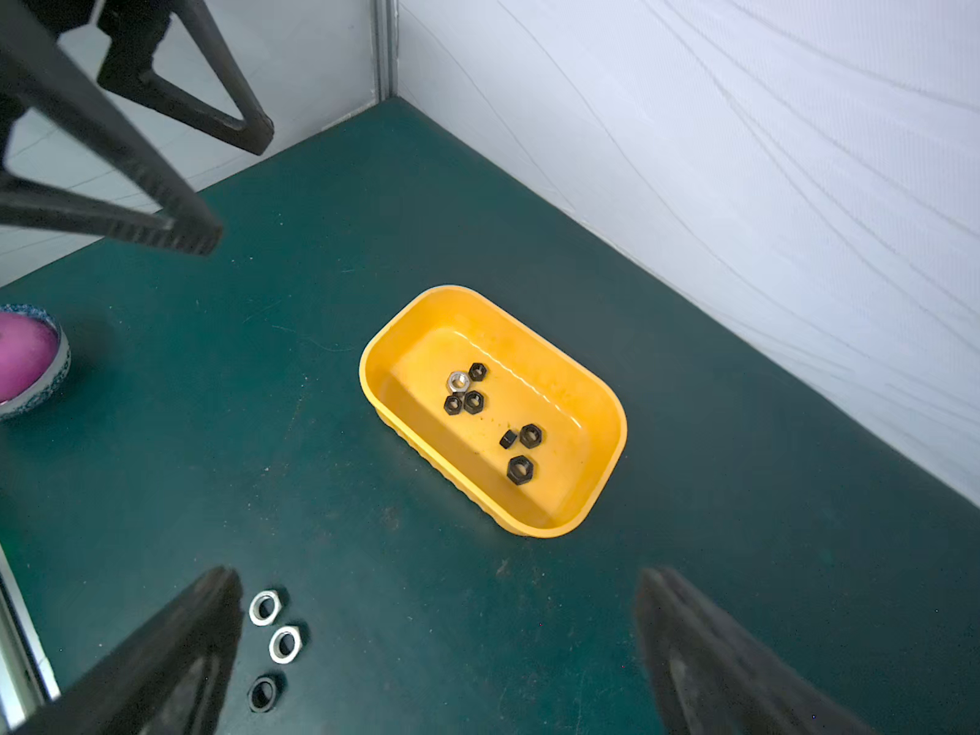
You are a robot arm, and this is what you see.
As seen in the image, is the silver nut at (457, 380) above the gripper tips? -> Yes
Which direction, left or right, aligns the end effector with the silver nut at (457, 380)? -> Right
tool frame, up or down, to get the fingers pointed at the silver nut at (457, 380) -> Down
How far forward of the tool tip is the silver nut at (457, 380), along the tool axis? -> 13.9 in
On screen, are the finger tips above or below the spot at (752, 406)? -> Below
